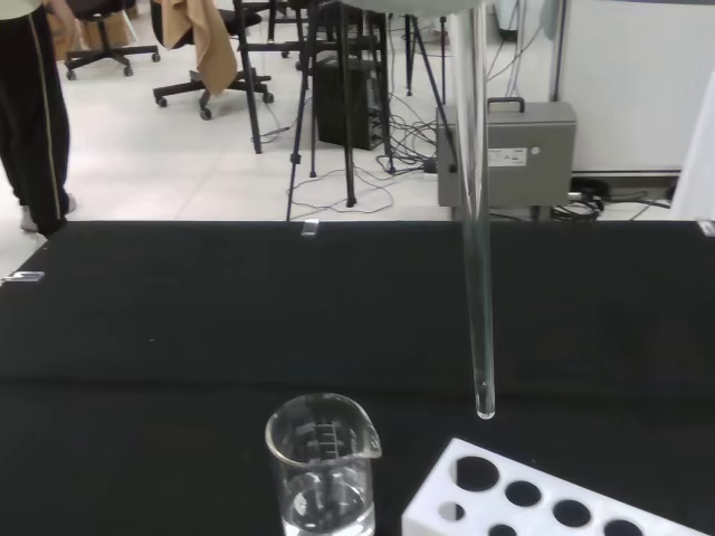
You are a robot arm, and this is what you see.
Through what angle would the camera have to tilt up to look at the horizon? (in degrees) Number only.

30

